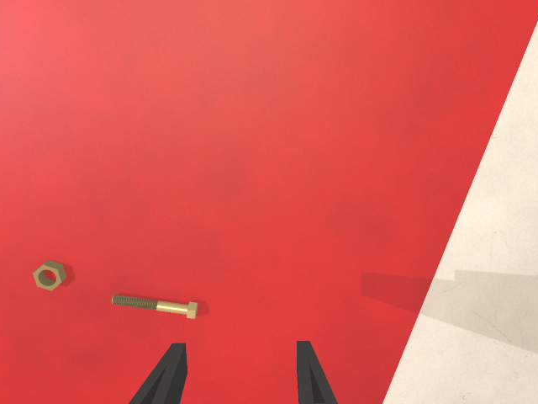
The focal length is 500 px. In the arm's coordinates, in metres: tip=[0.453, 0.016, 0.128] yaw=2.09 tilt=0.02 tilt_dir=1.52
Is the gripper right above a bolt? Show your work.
Bolt: at (157, 305)
Spot straight below the gripper: (250, 251)
Gap right in the image ≈ -0.036 m
Gap up in the image ≈ -0.021 m
Image right, in the arm's axes = (cos(yaw), sin(yaw)) = (cos(2.09), sin(2.09)) = (-0.496, 0.868)
Image up, in the arm's axes = (-sin(yaw), cos(yaw)) = (-0.868, -0.496)
Move = gap right × image right + gap up × image up = -0.036 × (-0.496, 0.868) + (-0.021) × (-0.868, -0.496) = (0.036, -0.021) m
New position = tip + move = (0.453, 0.016) + (0.036, -0.021) = (0.489, -0.005) m
Length of the move = √(0.036² + (-0.021)²) = 0.042 m
Lined up (within 0.02 m)? 0.042 ≥ 0.02, so no
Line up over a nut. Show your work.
Nut: at (44, 280)
Spot straight below the gripper: (250, 251)
Gap right in the image ≈ -0.079 m
Gap up in the image ≈ -0.010 m
Image right, in the arm's axes = (cos(yaw), sin(yaw)) = (cos(2.09), sin(2.09)) = (-0.496, 0.868)
Image up, in the arm's axes = (-sin(yaw), cos(yaw)) = (-0.868, -0.496)
Move = gap right × image right + gap up × image up = -0.079 × (-0.496, 0.868) + (-0.010) × (-0.868, -0.496) = (0.048, -0.064) m
New position = tip + move = (0.453, 0.016) + (0.048, -0.064) = (0.501, -0.048) m
Length of the move = √(0.048² + (-0.064)²) = 0.080 m
Already lined up (within 0.02 m)? 0.080 ≥ 0.02, so no
